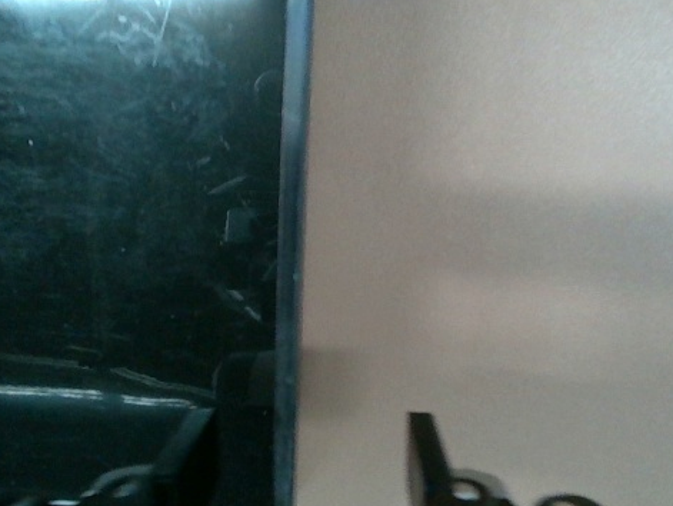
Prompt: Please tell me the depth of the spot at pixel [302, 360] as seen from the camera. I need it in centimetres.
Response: I'd say 21.1 centimetres.

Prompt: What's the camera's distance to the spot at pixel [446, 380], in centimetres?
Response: That's 21.1 centimetres.

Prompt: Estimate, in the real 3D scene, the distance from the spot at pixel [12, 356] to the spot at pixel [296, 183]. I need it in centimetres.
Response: It comes to 17.9 centimetres.

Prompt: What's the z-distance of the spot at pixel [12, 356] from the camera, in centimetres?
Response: I'd say 21.5 centimetres.

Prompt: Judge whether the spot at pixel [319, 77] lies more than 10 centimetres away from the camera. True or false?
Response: true

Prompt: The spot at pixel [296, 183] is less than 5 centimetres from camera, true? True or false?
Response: false

